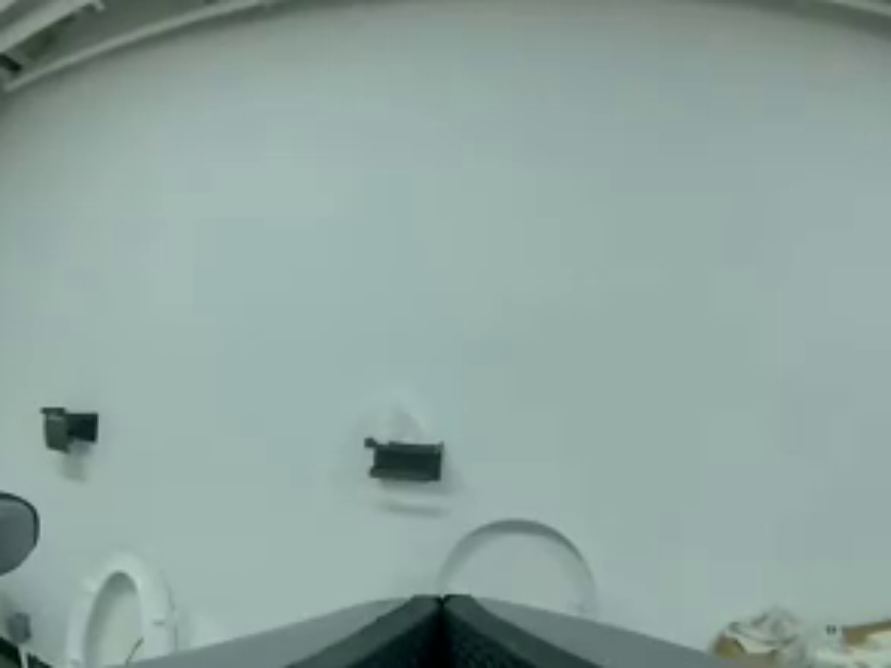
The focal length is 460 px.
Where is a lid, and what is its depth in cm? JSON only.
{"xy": [515, 565], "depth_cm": 90.2}
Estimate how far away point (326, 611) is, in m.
1.115
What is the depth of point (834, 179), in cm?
100.0
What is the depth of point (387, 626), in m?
0.093
